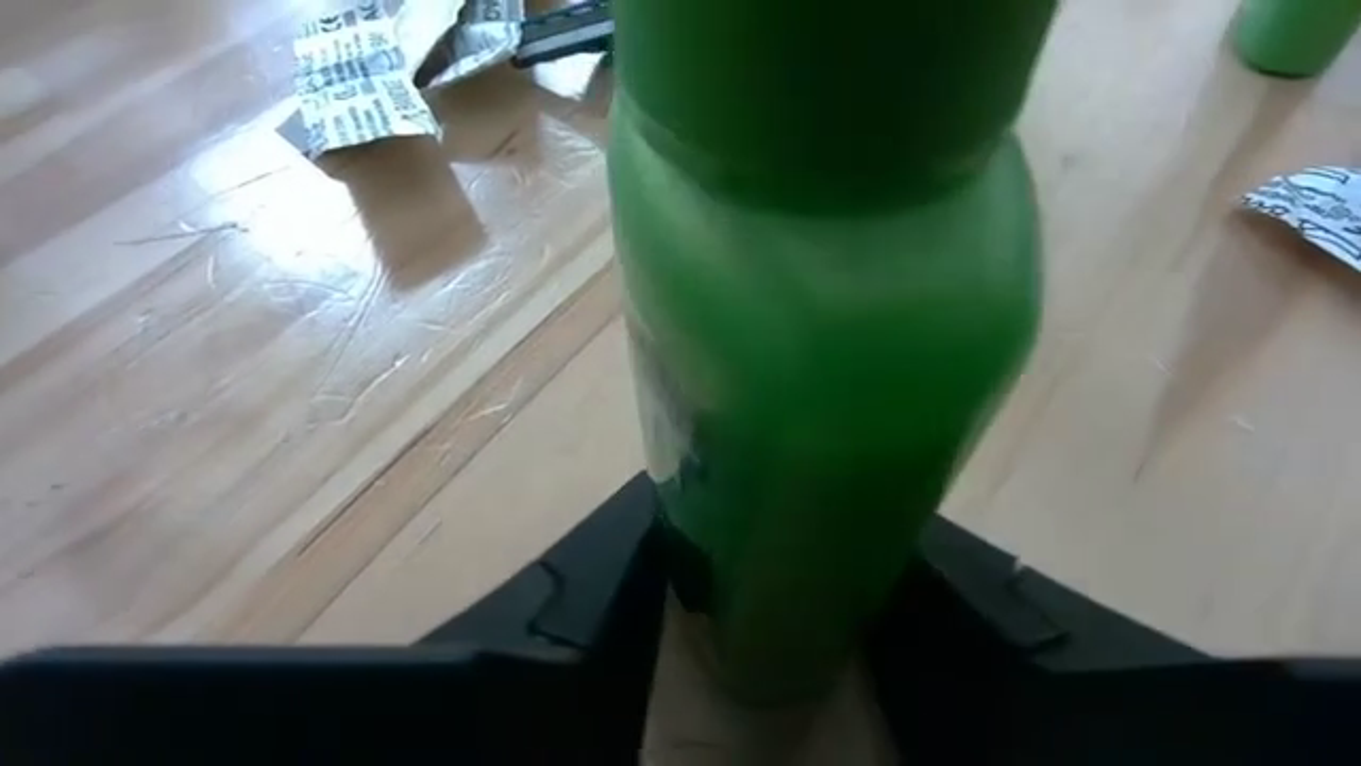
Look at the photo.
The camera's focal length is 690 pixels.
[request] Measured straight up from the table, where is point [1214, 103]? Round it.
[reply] 0 cm.
